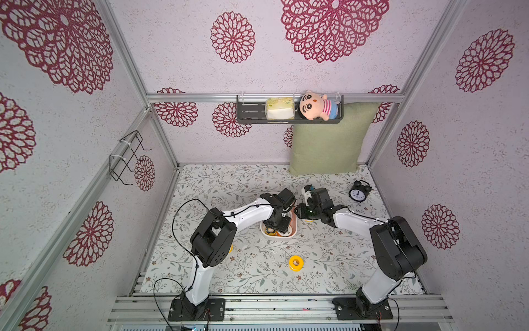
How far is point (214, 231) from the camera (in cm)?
57.1
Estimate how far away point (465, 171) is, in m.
0.692
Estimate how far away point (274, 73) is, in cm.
89.1
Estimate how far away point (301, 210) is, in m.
0.852
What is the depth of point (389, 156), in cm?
110.9
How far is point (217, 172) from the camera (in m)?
1.205
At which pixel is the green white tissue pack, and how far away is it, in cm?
(277, 108), 91.3 cm
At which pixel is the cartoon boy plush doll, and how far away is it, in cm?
(313, 106), 86.1 cm
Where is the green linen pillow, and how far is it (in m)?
(316, 148), 1.035 m
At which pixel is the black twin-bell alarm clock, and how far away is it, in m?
(358, 192), 1.033 m
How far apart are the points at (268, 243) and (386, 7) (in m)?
1.002
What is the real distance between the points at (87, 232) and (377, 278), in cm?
89.7
